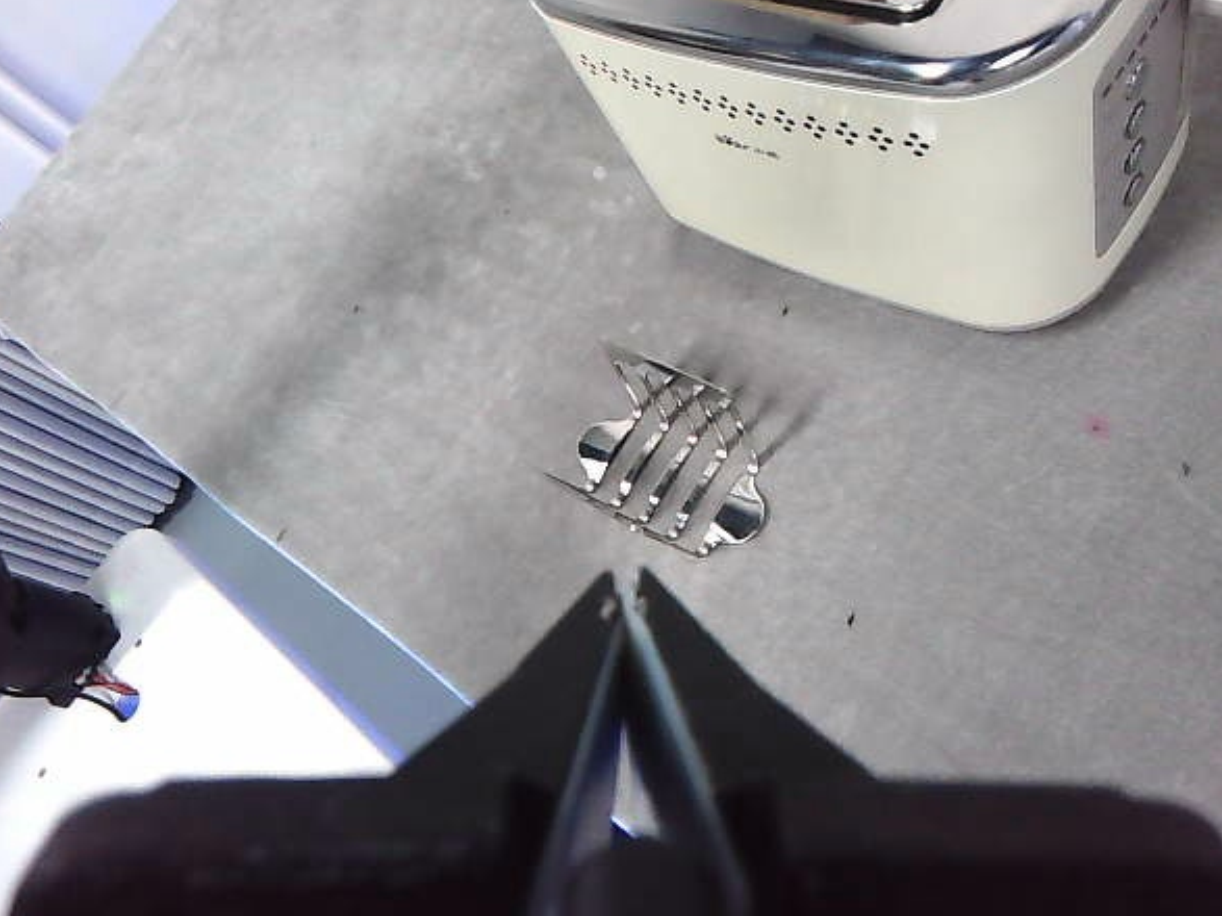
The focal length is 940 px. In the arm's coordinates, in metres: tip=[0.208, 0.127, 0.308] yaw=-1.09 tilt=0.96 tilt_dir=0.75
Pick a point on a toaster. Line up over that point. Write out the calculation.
Toaster: pixel (925, 128)
Where the gripper would land: (900, 862)
Gap right in the image ≈ 0.056 m
Gap up in the image ≈ 0.203 m
Image right, in the arm's axes = (cos(yaw), sin(yaw)) = (cos(-1.09), sin(-1.09)) = (0.462, -0.887)
Image up, in the arm's axes = (-sin(yaw), cos(yaw)) = (0.887, 0.462)
Move = gap right * image right + gap up * image up = 0.056 * (0.462, -0.887) + 0.203 * (0.887, 0.462) = (0.206, 0.044) m
Goal = tip + move = (0.208, 0.127) + (0.206, 0.044) = (0.414, 0.171) m
Length of the move = sqrt(0.206^2 + 0.044^2) = 0.211 m
Lined up to begin with (within 0.02 m)? 0.211 >= 0.02, so no
